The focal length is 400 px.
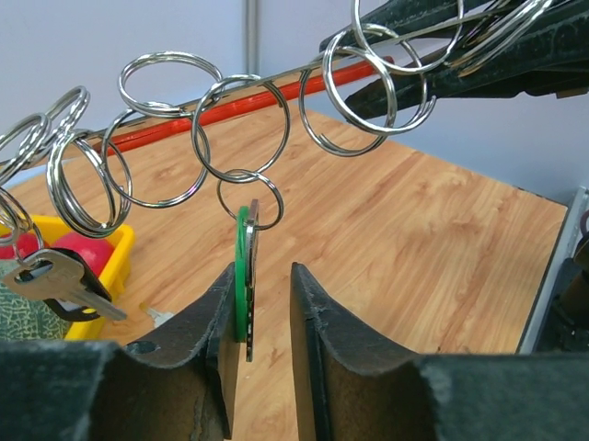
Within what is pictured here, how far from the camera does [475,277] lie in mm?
532

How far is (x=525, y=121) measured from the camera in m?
0.70

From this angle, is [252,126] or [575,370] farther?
[252,126]

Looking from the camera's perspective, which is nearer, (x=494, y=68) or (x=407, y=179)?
(x=494, y=68)

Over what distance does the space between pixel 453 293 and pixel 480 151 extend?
1.235 feet

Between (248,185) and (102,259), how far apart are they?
0.28m

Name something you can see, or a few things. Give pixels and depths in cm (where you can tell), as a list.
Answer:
- green key (243, 276): 11.9 cm
- black-headed key (56, 280)

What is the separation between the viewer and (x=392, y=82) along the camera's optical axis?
3.58 inches

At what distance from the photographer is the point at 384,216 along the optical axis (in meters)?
0.61

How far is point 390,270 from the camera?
52.9 centimetres

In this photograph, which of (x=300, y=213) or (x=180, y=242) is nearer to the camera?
(x=180, y=242)

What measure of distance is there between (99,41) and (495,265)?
705 millimetres

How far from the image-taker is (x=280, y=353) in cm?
42.6

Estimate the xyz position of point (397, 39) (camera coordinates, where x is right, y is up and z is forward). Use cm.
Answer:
(2.2, 3.9, 8.7)

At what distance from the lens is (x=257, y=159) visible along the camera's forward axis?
2.320ft

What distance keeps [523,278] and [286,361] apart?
0.34 metres

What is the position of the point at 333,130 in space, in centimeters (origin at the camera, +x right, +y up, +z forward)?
(7.6, 18.0, 80.1)

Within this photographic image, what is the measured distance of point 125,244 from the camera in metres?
0.44
